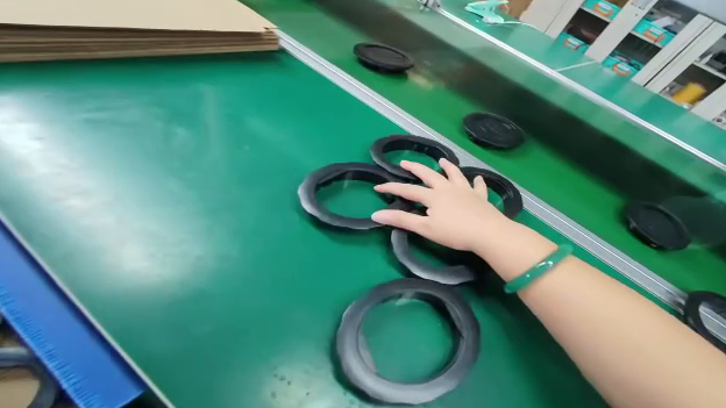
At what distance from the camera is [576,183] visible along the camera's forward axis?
53.2 cm

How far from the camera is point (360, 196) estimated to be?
0.454m

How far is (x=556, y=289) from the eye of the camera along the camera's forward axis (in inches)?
11.21

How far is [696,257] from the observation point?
46.4cm

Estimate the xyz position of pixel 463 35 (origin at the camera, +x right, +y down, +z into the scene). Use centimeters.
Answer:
(26.8, -63.2, 92.7)

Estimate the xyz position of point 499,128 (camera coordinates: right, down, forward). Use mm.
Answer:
(229, -172, 579)

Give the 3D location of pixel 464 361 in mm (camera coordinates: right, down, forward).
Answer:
(86, 173, 317)

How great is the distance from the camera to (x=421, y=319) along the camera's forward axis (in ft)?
1.165

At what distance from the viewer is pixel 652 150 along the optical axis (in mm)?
773

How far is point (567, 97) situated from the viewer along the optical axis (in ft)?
2.532

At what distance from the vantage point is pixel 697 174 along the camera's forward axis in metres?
0.764

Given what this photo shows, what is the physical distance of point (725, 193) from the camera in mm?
780
